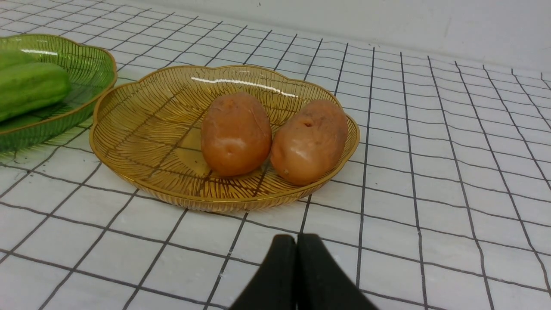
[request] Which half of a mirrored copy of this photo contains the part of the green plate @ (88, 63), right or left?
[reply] right
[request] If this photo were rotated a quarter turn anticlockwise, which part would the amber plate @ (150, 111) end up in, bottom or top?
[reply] bottom
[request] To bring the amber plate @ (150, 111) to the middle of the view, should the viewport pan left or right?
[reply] left
